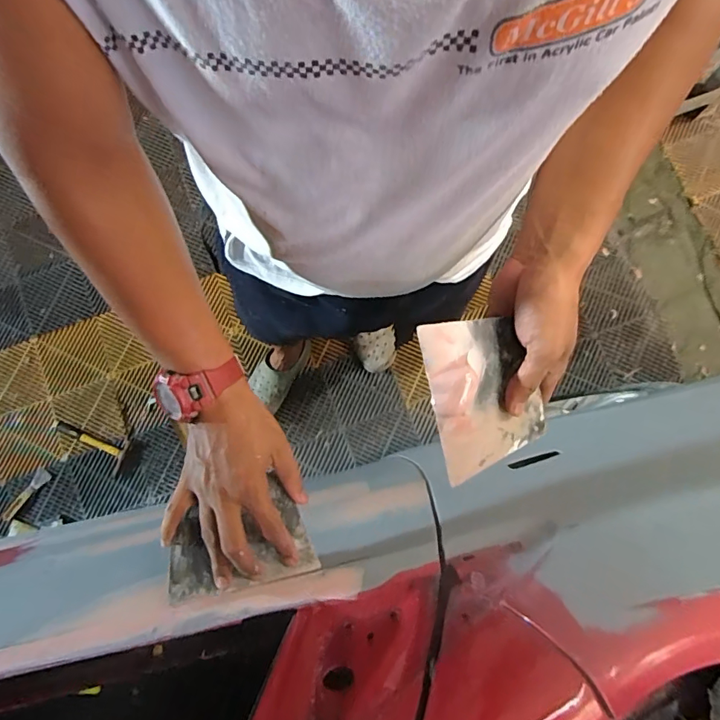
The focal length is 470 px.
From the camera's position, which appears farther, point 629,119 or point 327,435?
point 327,435

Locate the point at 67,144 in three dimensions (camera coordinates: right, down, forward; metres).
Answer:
(-0.179, -0.132, 0.276)

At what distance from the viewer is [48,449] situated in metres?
1.379

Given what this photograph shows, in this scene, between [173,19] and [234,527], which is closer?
[173,19]

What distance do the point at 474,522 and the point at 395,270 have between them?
296mm

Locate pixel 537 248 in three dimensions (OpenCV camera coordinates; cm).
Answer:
(14.7, -9.3, 39.2)

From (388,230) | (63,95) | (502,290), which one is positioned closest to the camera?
(63,95)

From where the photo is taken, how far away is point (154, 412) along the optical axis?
1.428 metres

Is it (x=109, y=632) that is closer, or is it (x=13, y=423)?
(x=109, y=632)

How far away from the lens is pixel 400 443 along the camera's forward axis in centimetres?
140.6

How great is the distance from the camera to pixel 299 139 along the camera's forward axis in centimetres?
28.5

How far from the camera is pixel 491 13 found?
7.98 inches

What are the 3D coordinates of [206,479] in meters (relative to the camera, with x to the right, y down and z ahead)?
(-0.140, 0.109, 0.424)

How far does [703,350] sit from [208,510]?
1561 mm

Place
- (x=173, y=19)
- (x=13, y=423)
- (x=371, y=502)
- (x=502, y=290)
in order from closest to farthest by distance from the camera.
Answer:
1. (x=173, y=19)
2. (x=502, y=290)
3. (x=371, y=502)
4. (x=13, y=423)

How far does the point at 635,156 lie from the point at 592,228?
0.200 feet

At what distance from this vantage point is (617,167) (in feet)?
1.196

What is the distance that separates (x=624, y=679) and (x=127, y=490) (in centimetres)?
134.4

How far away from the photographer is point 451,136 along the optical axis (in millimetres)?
278

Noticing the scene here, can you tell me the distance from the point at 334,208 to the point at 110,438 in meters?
1.338

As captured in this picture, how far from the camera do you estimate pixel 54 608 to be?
481 millimetres

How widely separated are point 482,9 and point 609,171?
0.216m

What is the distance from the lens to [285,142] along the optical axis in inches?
11.34
